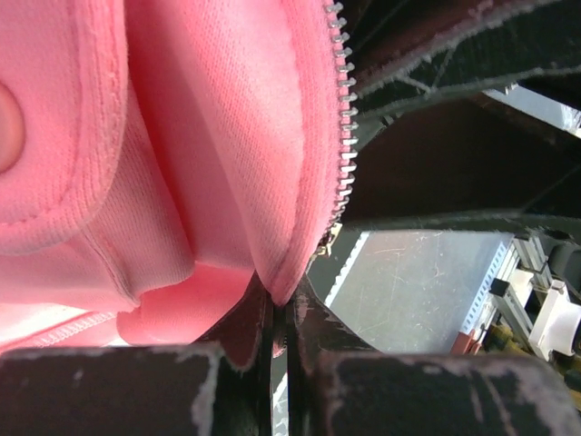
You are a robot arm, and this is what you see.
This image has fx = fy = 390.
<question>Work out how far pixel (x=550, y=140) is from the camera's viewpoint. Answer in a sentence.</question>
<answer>From where the picture was taken, pixel (x=550, y=140) is about 4.4 inches away.</answer>
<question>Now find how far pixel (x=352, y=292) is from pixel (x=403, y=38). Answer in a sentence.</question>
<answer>The Euclidean distance from pixel (x=403, y=38) to pixel (x=352, y=292) measures 14.2 inches.</answer>
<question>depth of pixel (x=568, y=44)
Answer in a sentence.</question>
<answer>In camera coordinates, pixel (x=568, y=44) has a depth of 2.5 inches.</answer>
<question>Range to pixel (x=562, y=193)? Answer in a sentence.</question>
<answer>Measured from the camera, pixel (x=562, y=193) is 4.1 inches away.</answer>
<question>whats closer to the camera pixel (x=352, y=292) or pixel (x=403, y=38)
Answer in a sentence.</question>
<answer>For pixel (x=352, y=292) versus pixel (x=403, y=38), closer to the camera is pixel (x=403, y=38).</answer>
